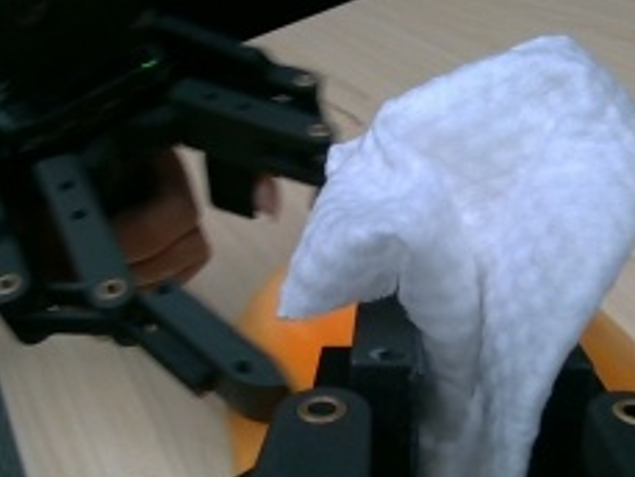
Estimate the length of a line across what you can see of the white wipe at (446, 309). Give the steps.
True size ≈ 4.2 cm
Edge pixels: (296, 254), (567, 353)
Apparent size = √((567 − 296)² + (353 − 254)²) = 289 px
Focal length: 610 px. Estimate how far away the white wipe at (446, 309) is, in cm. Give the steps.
Distance from the camera = focal length × true size / apparent size = 610 × 4.2 / 289 = 8.9 cm
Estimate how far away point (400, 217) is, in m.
0.081
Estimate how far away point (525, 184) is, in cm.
8.1
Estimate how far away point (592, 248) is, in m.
0.075
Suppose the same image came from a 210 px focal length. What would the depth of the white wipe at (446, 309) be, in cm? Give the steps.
Distance from the camera = focal length × true size / apparent size = 210 × 4.2 / 289 = 3.1 cm
